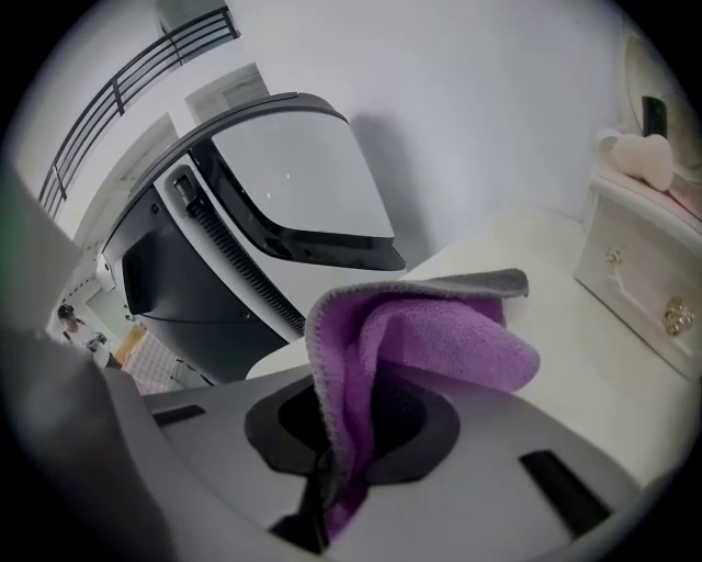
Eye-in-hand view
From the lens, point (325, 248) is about 11.4 inches away.
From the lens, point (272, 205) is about 8.7 inches away.
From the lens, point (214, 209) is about 7.5 inches away.
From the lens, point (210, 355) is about 10.9 inches away.
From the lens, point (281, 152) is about 7.8 inches away.
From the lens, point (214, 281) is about 9.1 inches away.
